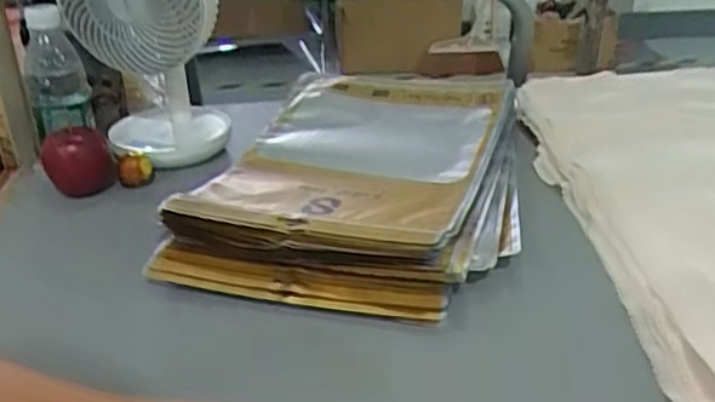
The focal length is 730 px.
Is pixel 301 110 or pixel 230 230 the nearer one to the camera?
pixel 230 230

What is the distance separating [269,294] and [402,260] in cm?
10.6

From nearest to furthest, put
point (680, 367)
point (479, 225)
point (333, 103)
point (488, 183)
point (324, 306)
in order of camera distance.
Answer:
point (680, 367) < point (324, 306) < point (479, 225) < point (488, 183) < point (333, 103)

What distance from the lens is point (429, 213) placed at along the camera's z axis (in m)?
0.613

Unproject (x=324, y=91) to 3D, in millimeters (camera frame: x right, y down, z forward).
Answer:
(-39, -129, 853)

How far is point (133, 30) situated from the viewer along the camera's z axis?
72.5 cm

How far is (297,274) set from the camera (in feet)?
1.840

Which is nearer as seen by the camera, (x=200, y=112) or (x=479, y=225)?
(x=479, y=225)

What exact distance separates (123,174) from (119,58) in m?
0.120

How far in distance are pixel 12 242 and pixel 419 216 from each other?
0.435 metres

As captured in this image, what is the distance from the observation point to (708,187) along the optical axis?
647mm

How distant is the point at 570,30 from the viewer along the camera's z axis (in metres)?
2.754

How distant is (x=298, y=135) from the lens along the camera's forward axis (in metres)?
0.789

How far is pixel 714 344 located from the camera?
19.45 inches

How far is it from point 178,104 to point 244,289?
1.181 feet

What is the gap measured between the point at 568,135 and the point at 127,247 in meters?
0.483

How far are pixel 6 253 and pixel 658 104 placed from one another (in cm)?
72.5

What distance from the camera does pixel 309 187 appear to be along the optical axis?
686 mm

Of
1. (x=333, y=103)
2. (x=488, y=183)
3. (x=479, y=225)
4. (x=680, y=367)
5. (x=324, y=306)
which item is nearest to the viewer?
(x=680, y=367)

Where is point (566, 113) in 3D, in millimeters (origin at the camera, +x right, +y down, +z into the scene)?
(232, -98, 806)

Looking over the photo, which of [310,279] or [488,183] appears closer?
[310,279]

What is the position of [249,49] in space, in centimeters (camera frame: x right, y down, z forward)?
(-38.8, -54.4, 259.7)

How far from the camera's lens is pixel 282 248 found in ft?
1.883
